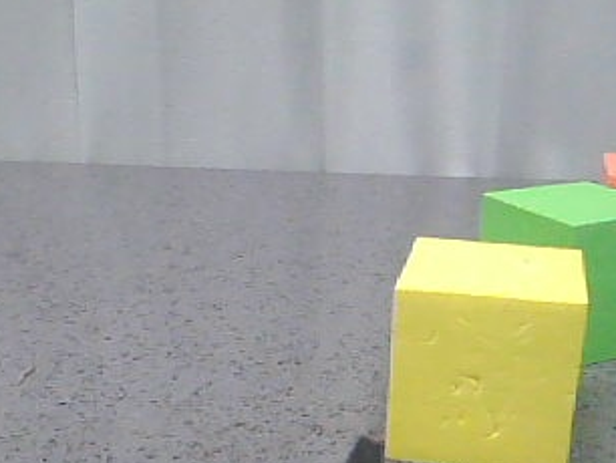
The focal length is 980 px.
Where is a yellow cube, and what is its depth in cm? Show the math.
Position in the image: (488, 315)
Opposite edges: (393, 344), (581, 365)
Span in pixels = √((581 - 393)² + (365 - 344)²) = 189 px
Actual span ≈ 5.9 cm
Distance = focal length × actual span / span in pixels = 980 × 5.9 / 189 = 30.6 cm
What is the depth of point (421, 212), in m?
0.644
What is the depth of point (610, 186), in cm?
47.1
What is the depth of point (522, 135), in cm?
73.5
